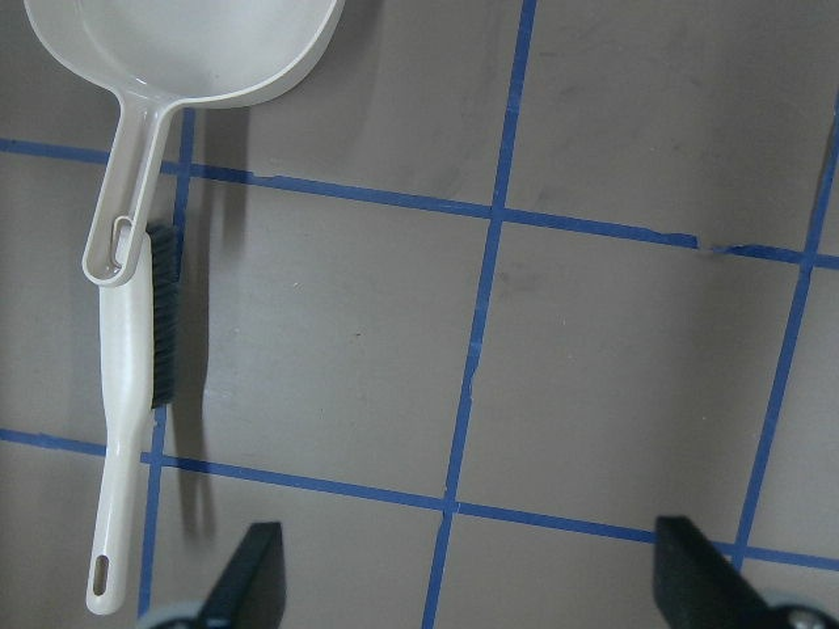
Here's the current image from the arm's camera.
**Question:** Before I go further, how long is the dustpan handle near [114, 239]?
[A] 202 mm
[B] 82 mm
[C] 317 mm
[D] 128 mm
**Answer:** D

